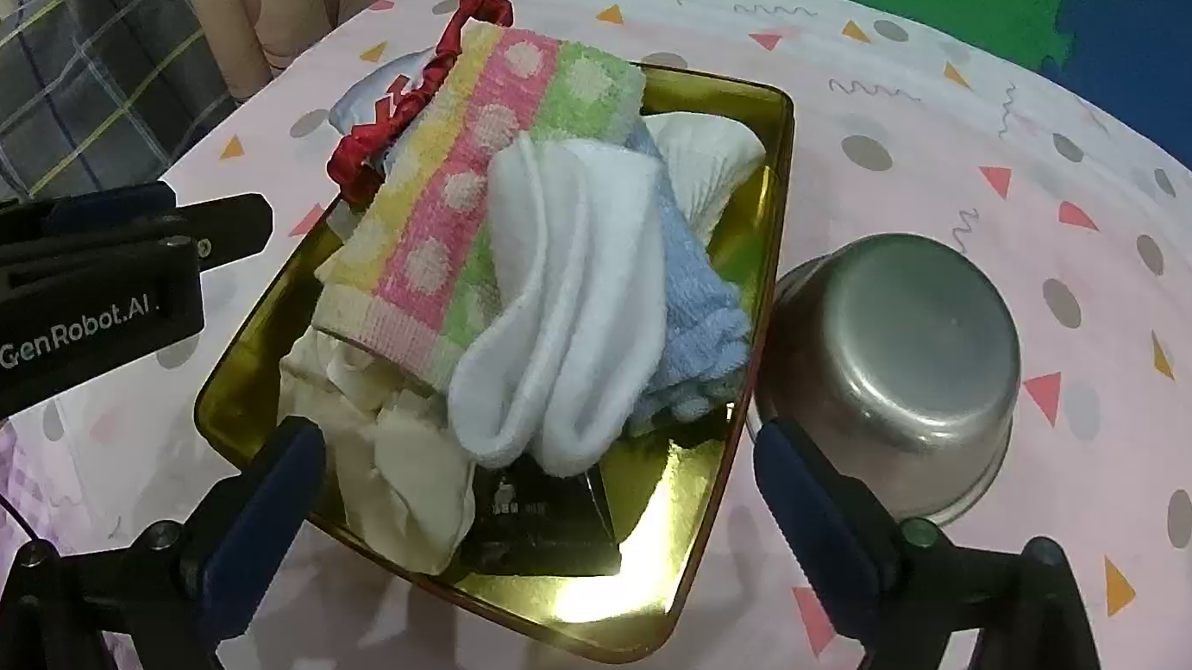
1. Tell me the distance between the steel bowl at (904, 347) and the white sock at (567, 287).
11.9 cm.
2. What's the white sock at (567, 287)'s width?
4.1 cm.
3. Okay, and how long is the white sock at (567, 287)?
7.8 cm.
